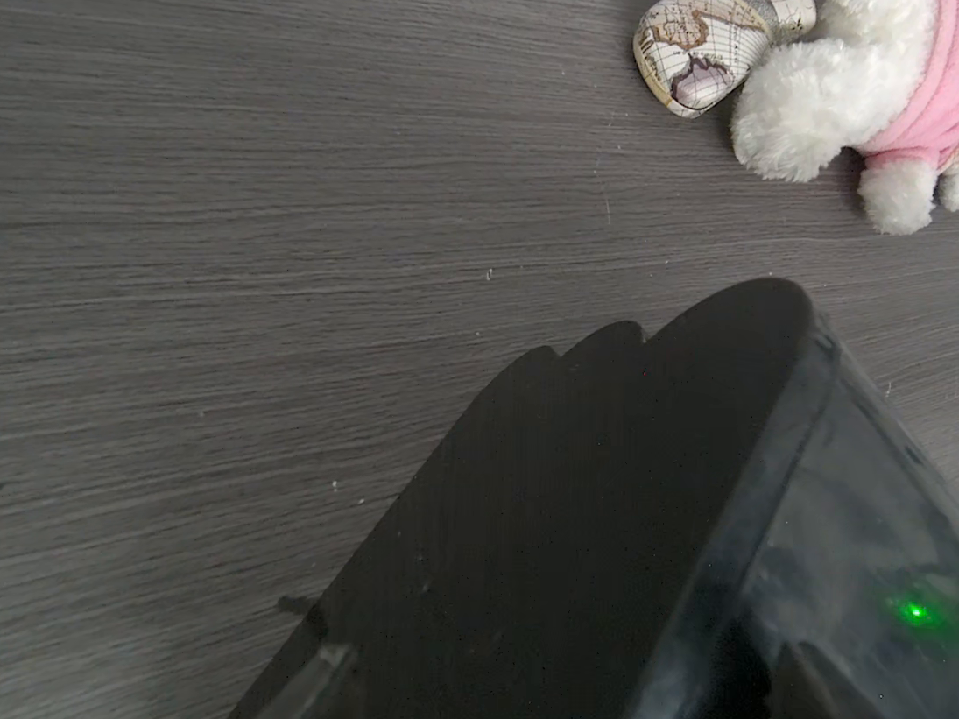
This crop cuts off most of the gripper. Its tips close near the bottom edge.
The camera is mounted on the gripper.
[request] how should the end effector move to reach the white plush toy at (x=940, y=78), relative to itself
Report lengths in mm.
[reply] 248mm to the right, then 63mm up, then 350mm forward
